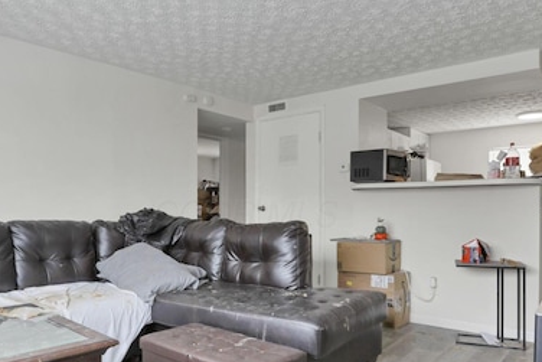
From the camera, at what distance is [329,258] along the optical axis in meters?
4.72

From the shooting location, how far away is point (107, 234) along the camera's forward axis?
322 centimetres

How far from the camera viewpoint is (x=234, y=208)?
682cm

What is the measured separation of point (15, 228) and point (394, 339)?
118 inches

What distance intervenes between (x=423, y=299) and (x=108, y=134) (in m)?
3.35

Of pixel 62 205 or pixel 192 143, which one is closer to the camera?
pixel 62 205

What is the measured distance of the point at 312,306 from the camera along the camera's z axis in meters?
2.35

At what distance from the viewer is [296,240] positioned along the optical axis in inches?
115

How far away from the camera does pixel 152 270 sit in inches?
112

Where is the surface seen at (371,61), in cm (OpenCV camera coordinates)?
(87, -104, 388)

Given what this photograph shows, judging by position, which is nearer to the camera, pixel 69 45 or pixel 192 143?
pixel 69 45

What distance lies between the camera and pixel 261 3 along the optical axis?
280 centimetres

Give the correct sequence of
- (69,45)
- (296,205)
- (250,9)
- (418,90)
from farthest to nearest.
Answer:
1. (296,205)
2. (418,90)
3. (69,45)
4. (250,9)

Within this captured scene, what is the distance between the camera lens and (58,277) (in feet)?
9.33

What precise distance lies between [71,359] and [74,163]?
288 cm

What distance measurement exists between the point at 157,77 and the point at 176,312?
2.60m

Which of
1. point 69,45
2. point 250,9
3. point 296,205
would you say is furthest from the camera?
point 296,205

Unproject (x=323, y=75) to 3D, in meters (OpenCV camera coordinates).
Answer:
(0.50, -1.02, 4.28)

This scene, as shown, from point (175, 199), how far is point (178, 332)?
2.46m

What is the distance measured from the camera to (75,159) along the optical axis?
3.62 metres

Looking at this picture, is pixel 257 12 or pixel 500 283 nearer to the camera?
pixel 257 12

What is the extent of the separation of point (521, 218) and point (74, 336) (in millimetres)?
3678

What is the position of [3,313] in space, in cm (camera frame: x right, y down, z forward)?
(-96, 48, 143)
